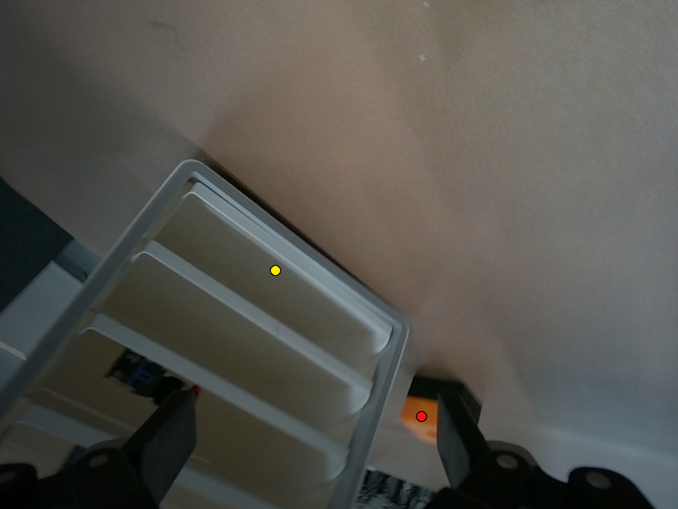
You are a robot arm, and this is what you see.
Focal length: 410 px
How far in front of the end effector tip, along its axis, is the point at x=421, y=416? 35.1 cm.
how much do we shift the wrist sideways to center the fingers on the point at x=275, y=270 Left by 5.7 cm.
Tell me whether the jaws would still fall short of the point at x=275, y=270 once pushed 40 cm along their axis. Nope.
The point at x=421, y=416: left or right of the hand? Right.
